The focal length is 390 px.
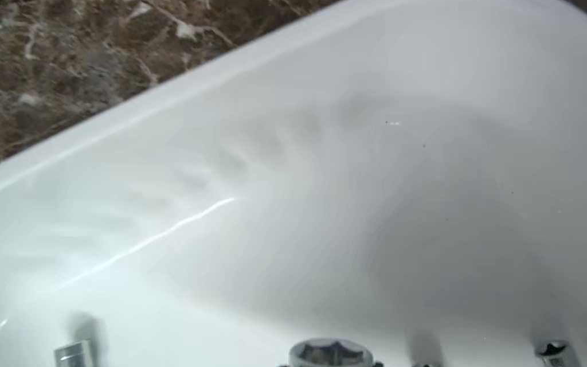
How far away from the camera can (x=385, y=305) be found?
0.453 feet

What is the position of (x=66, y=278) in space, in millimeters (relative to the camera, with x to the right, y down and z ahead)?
(-85, 33, 156)

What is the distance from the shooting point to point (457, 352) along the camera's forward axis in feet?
0.437

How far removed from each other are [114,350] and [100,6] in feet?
0.439

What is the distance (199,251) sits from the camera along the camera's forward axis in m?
0.150

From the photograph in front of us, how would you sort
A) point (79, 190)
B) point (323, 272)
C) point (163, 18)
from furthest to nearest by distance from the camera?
point (163, 18)
point (323, 272)
point (79, 190)

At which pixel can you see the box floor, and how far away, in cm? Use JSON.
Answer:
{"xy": [434, 171], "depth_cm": 13.8}

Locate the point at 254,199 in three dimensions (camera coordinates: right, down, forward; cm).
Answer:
(-1.4, 0.5, 14.8)

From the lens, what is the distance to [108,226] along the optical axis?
0.142 metres

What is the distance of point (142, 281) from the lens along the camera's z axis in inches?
6.01

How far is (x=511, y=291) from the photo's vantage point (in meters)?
0.131

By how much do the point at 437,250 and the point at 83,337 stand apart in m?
0.135

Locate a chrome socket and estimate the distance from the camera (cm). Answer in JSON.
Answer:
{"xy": [330, 358], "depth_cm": 9.0}

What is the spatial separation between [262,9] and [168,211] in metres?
0.086

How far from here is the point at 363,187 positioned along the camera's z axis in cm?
14.2

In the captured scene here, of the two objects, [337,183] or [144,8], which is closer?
[337,183]

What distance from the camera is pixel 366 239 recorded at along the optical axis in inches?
5.53

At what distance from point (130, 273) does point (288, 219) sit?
0.063 metres

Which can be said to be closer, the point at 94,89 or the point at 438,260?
the point at 438,260
